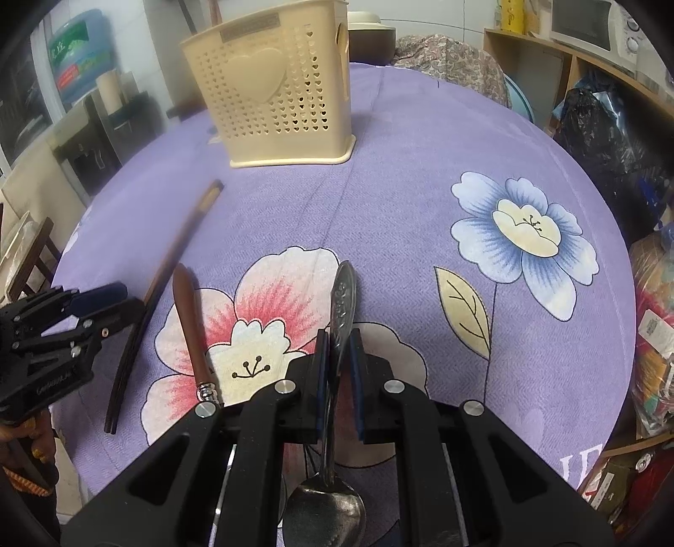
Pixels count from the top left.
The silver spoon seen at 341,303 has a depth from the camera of 14 cm.
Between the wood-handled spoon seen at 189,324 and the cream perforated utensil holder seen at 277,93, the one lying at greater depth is the cream perforated utensil holder.
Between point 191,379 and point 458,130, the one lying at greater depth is point 458,130.
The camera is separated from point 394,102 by 32 cm.
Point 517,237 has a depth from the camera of 16 cm.
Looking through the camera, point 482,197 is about 18 cm away.
